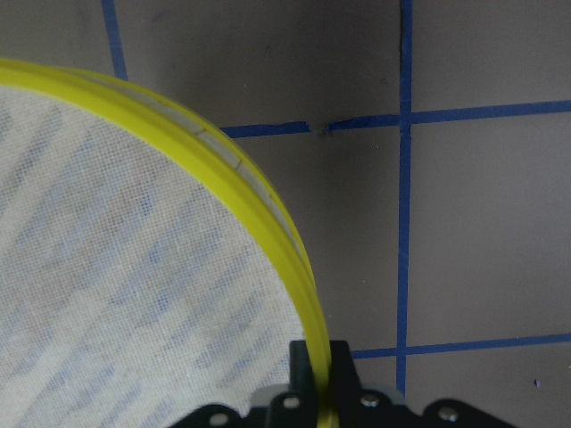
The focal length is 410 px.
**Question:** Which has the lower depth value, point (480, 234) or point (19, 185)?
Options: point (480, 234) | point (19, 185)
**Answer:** point (19, 185)

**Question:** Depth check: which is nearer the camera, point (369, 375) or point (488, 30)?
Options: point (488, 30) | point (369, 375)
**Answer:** point (488, 30)

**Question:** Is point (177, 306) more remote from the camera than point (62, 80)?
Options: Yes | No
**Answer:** Yes

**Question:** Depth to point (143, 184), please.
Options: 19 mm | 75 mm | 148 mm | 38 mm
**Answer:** 148 mm

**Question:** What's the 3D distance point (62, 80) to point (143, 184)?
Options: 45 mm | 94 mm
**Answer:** 45 mm

